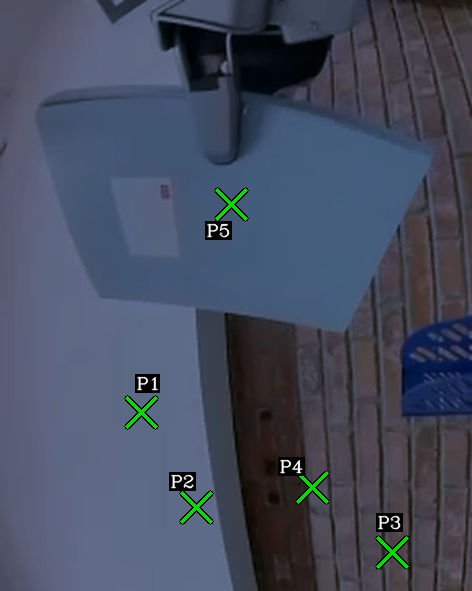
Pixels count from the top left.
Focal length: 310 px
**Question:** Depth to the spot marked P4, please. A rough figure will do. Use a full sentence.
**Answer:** From the lens, the spot marked P4 is about 55 cm away.

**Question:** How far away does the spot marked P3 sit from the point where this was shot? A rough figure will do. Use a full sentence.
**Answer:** The camera sees the spot marked P3 at a depth of 42 cm.

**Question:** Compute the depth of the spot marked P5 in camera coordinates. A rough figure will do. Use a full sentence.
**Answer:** Looking through the camera, the spot marked P5 is about 31 cm away.

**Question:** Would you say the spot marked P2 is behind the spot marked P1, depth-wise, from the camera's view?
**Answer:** Nope

